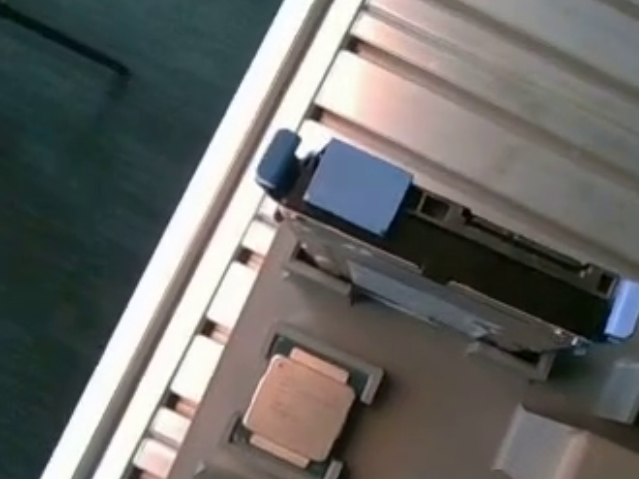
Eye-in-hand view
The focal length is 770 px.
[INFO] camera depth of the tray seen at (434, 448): 35 centimeters
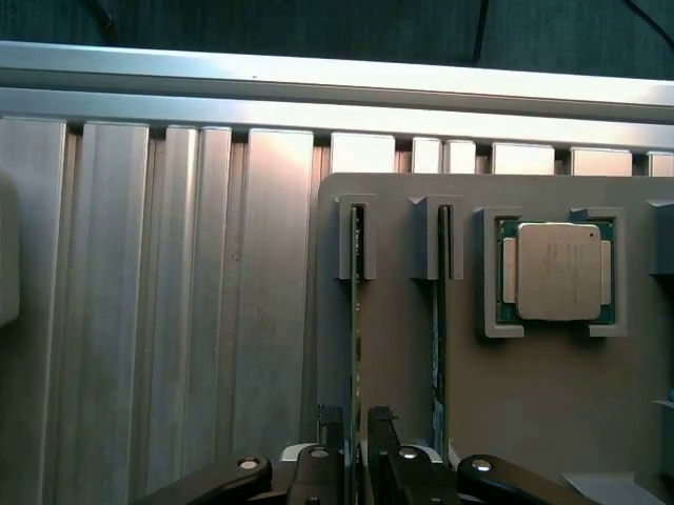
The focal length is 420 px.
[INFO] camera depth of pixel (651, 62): 110 centimeters
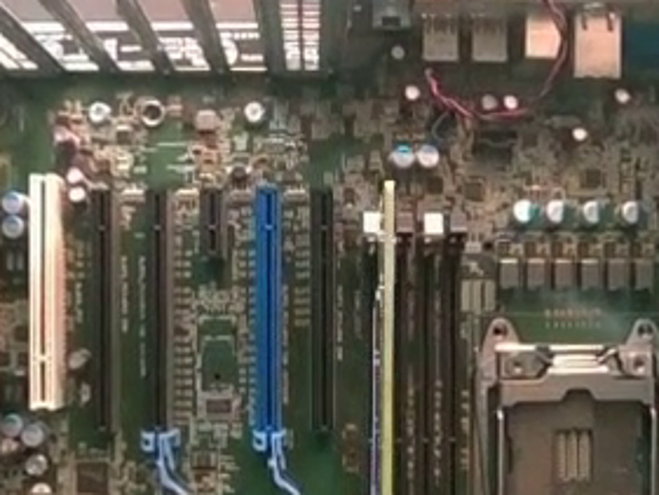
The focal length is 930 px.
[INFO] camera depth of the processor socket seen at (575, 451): 35 centimeters
